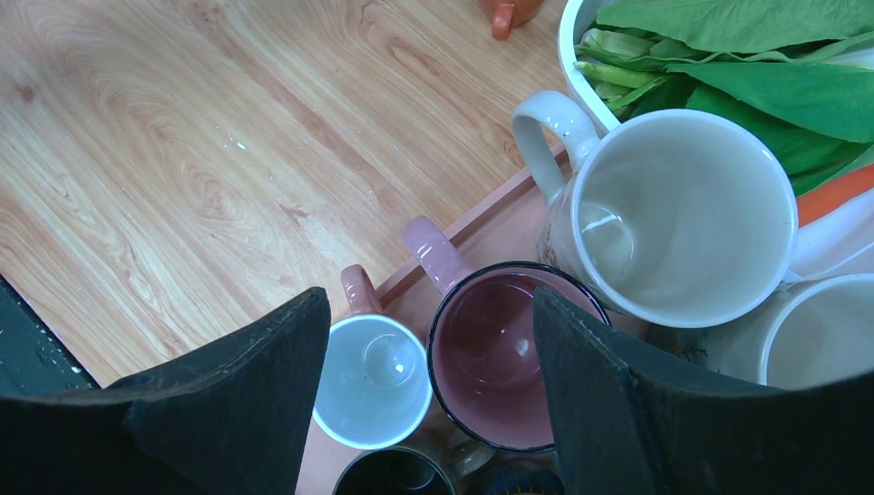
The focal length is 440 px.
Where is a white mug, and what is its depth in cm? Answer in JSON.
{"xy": [669, 231], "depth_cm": 26.7}
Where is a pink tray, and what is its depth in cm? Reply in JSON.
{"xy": [493, 234], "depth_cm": 32.7}
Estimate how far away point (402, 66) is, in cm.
36.4
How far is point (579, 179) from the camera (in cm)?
18.7
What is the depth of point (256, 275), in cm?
34.9
